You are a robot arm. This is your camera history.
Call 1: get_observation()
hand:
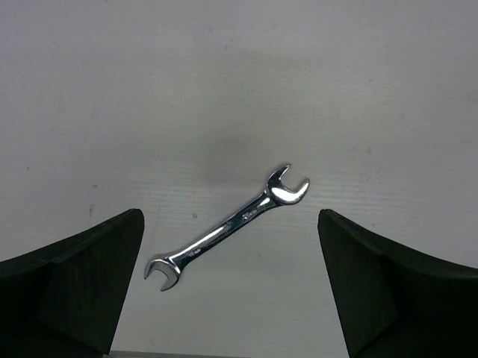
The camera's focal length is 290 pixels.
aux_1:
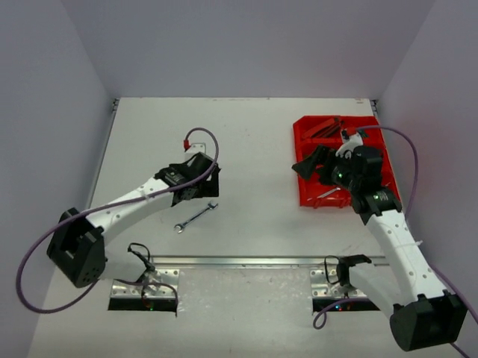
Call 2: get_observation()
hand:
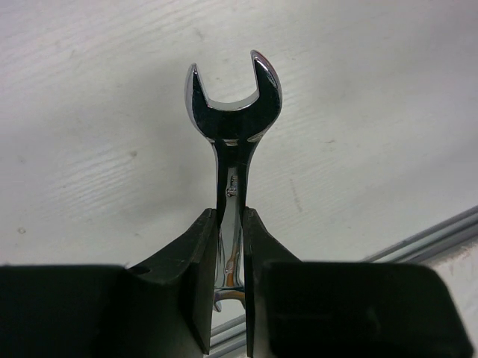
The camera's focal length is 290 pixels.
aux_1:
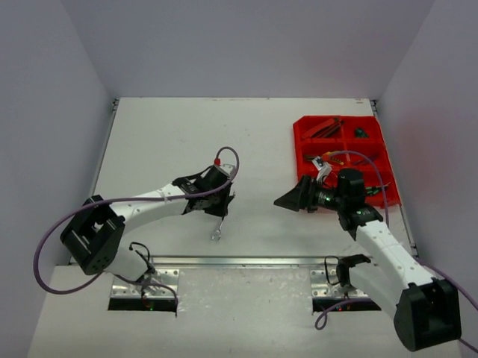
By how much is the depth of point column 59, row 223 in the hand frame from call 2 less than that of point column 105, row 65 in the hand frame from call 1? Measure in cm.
5.5cm.
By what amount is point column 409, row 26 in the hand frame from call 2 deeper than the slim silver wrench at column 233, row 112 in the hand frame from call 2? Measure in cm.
7.3cm.
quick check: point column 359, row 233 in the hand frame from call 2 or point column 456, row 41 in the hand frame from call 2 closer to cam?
Point column 456, row 41 in the hand frame from call 2.
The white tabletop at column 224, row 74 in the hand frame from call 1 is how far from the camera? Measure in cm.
23.4cm.
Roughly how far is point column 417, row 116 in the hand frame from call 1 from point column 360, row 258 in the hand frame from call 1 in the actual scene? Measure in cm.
19.1cm.
